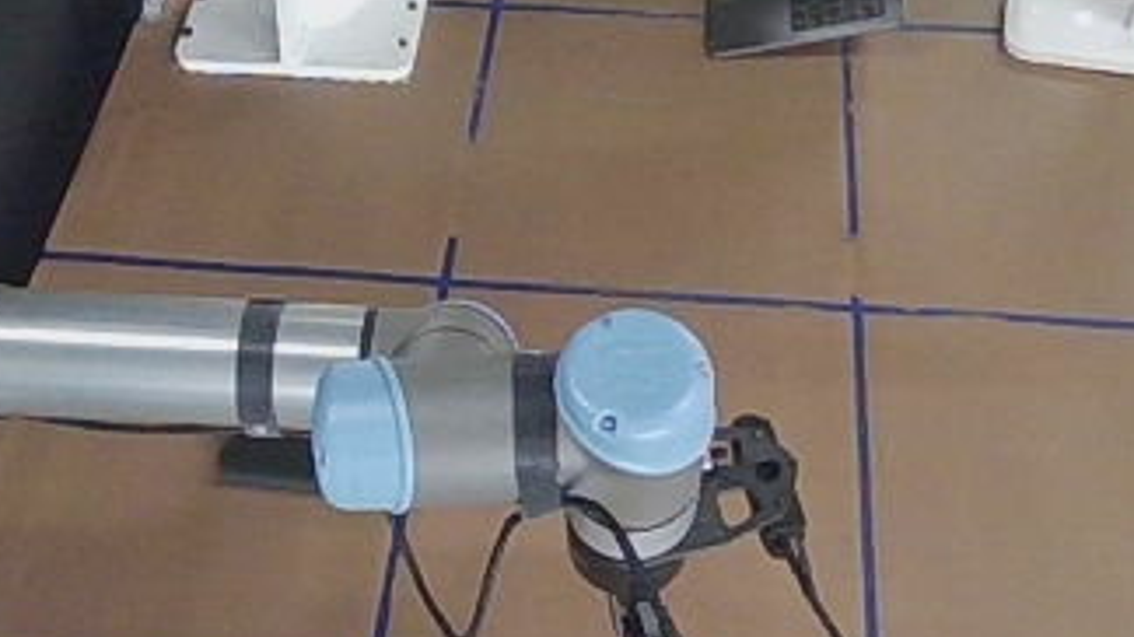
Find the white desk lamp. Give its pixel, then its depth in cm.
(1058, 26), 143.8 cm
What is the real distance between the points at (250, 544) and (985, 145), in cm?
83.8
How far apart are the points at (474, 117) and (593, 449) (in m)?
0.833
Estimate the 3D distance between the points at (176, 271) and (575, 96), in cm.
45.5
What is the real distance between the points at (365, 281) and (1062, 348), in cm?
66.7
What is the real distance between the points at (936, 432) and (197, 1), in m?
0.942
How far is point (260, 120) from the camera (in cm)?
138.0
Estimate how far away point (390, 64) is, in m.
1.407
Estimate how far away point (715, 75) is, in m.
1.420
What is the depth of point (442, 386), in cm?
62.0
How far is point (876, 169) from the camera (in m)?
1.343
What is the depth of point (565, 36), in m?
1.457
